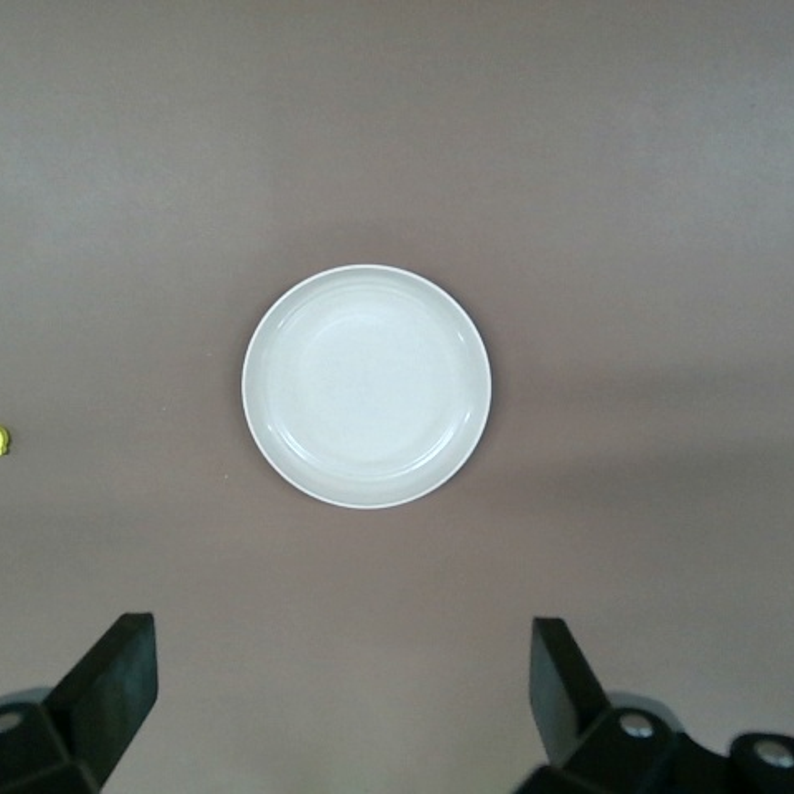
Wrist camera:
The beige plate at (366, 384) closer than 7 inches to the fingertips? Write 1 for yes and 0 for no. 0
